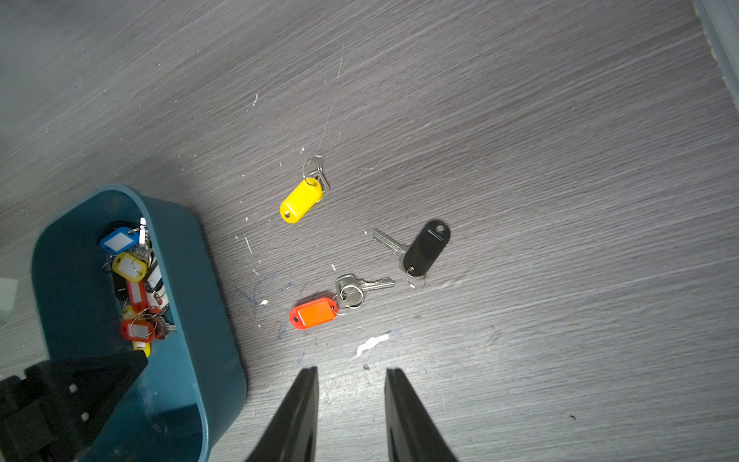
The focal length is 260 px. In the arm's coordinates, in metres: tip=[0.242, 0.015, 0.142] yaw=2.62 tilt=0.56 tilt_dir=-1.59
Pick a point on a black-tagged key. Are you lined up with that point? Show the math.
Black-tagged key: pixel (426, 247)
Going straight down, the gripper lands at: (407, 298)
Gap right in the image ≈ 0.016 m
Gap up in the image ≈ 0.042 m
Image right, in the arm's axes = (cos(yaw), sin(yaw)) = (cos(2.62), sin(2.62)) = (-0.867, 0.498)
Image up, in the arm's axes = (-sin(yaw), cos(yaw)) = (-0.498, -0.867)
Move = gap right × image right + gap up × image up = 0.016 × (-0.867, 0.498) + 0.042 × (-0.498, -0.867) = (-0.035, -0.028) m
Goal = tip + move = (0.242, 0.015) + (-0.035, -0.028) = (0.207, -0.013) m
Distance to move = √((-0.035)² + (-0.028)²) = 0.045 m
Lined up (within 0.02 m)? 0.045 ≥ 0.02, so no
